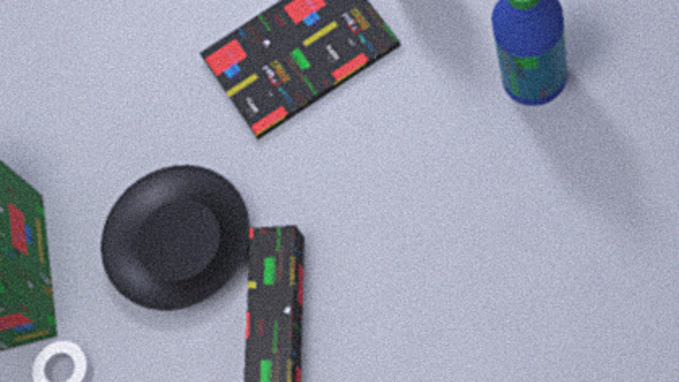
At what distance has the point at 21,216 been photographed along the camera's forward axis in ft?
3.81

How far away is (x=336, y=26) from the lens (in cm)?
122.4

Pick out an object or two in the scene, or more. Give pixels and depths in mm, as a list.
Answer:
- book [298,50]: 1223 mm

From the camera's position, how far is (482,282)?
1095 mm

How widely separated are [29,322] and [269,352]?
235 mm

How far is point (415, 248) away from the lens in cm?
112.2

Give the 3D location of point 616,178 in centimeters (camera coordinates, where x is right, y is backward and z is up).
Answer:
(26.4, -110.6, 1.2)

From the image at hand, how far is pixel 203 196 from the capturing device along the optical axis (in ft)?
3.88

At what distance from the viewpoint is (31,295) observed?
1131 millimetres

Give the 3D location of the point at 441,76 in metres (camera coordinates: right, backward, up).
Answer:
(0.104, -1.188, 0.115)

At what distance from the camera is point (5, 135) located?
1.27 metres

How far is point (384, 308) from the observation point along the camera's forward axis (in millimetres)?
1105
